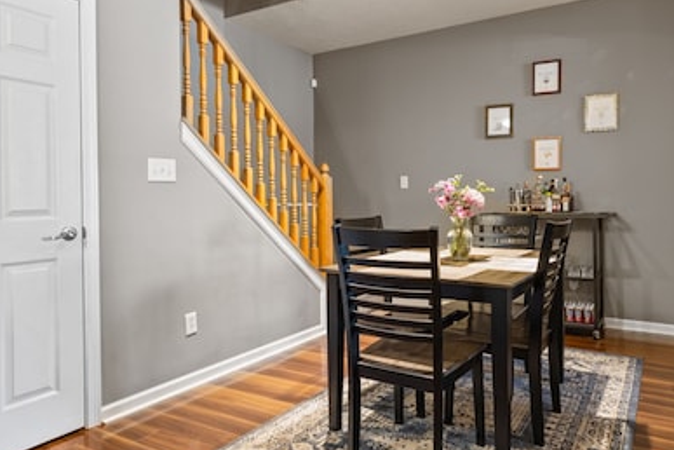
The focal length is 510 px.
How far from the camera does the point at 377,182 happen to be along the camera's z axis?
531 cm

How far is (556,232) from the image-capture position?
7.29 feet

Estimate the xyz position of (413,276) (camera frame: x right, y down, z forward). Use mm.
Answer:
(287, 187, 1882)

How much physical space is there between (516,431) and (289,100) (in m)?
4.08

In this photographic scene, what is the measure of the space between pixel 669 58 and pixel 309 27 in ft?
10.1

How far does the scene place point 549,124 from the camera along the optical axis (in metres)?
4.21

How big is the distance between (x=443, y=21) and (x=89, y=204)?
3406 millimetres

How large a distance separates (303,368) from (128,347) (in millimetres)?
1072

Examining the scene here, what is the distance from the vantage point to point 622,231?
3933 mm

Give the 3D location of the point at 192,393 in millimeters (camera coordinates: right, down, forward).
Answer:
(-798, 939, 3028)

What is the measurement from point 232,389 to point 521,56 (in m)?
3.50

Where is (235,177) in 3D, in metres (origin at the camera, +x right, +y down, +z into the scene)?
(-0.64, -0.32, 3.38)

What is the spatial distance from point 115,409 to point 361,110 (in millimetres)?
3640

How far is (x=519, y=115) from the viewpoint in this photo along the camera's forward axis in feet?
14.3

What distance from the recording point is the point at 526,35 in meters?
4.27

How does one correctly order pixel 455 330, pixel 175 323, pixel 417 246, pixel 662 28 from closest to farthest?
pixel 417 246 → pixel 455 330 → pixel 175 323 → pixel 662 28

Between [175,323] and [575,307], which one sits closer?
[175,323]

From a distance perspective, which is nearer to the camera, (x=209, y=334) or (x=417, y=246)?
(x=417, y=246)

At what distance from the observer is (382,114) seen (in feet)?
17.1

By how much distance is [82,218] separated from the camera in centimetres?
257

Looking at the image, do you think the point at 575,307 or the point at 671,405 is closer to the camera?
the point at 671,405

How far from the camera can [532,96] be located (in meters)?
4.29

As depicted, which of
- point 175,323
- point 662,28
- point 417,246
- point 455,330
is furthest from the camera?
point 662,28
